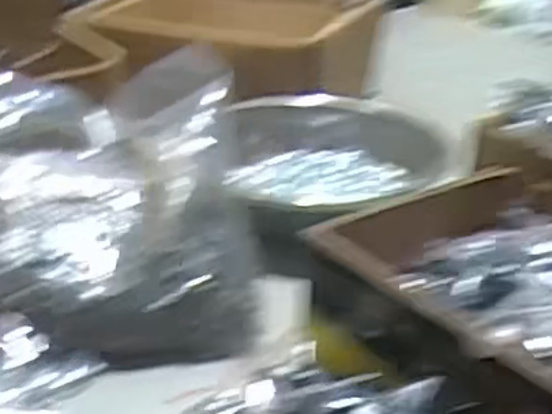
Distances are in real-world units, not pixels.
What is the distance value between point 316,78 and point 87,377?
482 mm

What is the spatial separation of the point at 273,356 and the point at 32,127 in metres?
0.274

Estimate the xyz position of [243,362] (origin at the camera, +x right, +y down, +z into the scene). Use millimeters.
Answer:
(-24, 112, 598)

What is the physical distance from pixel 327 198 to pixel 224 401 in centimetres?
33.1

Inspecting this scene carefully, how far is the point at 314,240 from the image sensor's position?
57.7cm

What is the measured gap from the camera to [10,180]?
631 millimetres

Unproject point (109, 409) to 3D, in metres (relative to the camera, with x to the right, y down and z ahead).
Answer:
(-0.111, 0.135, 0.544)

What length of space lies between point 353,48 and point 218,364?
0.500m

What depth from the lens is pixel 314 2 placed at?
1169mm

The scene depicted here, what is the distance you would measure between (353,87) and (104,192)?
17.28 inches

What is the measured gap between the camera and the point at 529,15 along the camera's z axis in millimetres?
1425

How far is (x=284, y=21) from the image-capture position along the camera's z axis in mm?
1099

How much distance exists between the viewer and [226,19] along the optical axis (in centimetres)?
108.7

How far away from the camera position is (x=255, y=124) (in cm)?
80.7

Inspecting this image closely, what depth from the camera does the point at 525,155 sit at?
68.7 cm

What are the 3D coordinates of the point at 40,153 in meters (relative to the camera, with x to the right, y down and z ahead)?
(-0.188, -0.044, 0.652)

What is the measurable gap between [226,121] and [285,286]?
15.1cm

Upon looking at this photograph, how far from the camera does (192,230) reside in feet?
2.085
